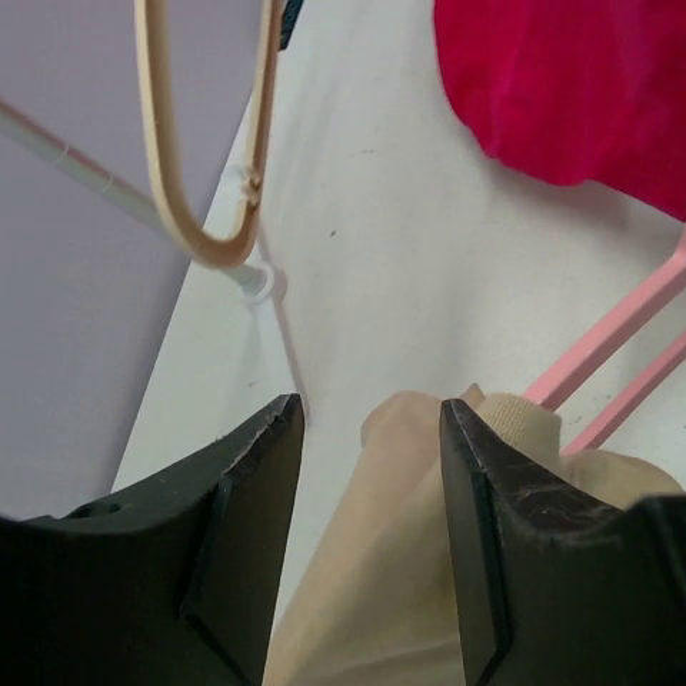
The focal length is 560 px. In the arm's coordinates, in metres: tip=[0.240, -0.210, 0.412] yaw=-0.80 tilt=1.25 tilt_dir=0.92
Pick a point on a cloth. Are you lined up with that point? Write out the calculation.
Cloth: pixel (358, 596)
Where the gripper would land if lowered vertically: (577, 501)
Offset right in the picture ≈ -0.018 m
Offset up in the picture ≈ -0.048 m
Picture right, in the arm's axes = (cos(yaw), sin(yaw)) = (cos(-0.80), sin(-0.80)) = (0.697, -0.717)
Picture up, in the arm's axes = (-sin(yaw), cos(yaw)) = (0.717, 0.697)
Move = offset right * picture right + offset up * picture up = -0.018 * (0.697, -0.717) + (-0.048) * (0.717, 0.697) = (-0.047, -0.021) m
Target = tip + move = (0.240, -0.210) + (-0.047, -0.021) = (0.193, -0.231) m
Distance to move = sqrt((-0.047)^2 + (-0.021)^2) = 0.051 m
Lined up (within 0.02 m)? 0.051 >= 0.02, so no
